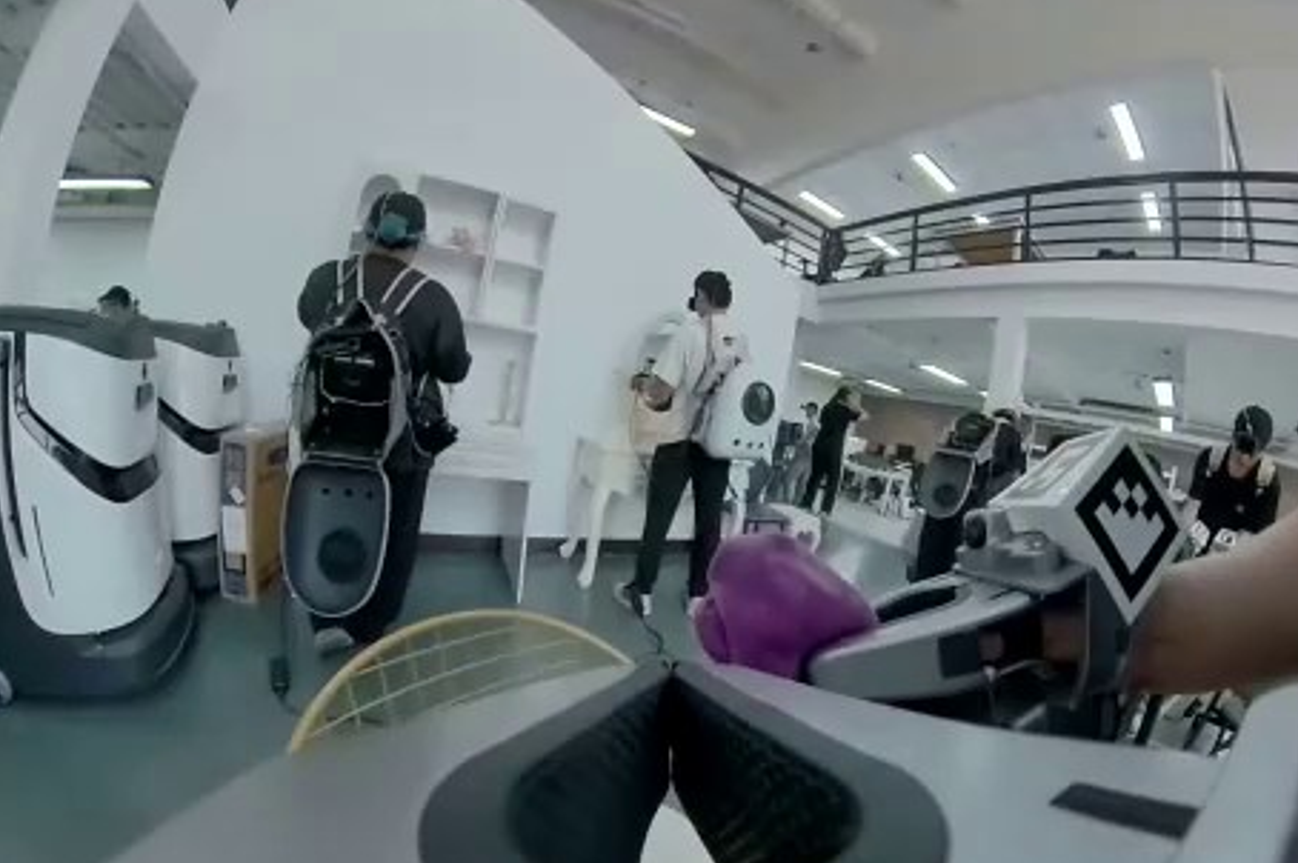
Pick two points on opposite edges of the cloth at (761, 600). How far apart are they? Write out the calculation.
Actual size ~ 6.7 cm
Endpoints: (715, 554), (816, 656)
Size in pixels = sqrt((816 - 715)**2 + (656 - 554)**2) = 144 px
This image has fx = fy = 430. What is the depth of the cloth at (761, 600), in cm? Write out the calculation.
Depth = focal length * actual size / size in pixels = 430 * 6.7 / 144 = 20.0 cm
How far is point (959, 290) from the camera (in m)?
3.34
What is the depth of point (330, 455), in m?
1.11
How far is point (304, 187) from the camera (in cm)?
149.7
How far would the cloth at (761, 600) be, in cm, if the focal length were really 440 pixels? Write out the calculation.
Depth = focal length * actual size / size in pixels = 440 * 6.7 / 144 = 20.5 cm
